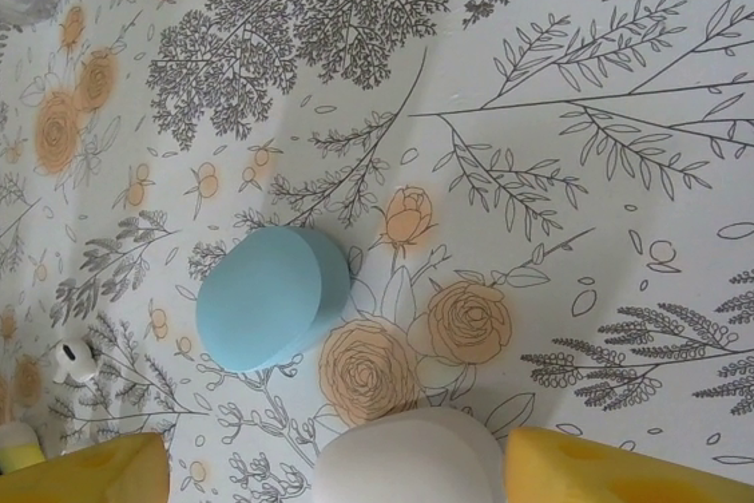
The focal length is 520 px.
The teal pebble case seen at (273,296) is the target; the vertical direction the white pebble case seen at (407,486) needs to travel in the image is up.
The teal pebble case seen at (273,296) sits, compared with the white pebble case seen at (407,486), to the left in the photo.
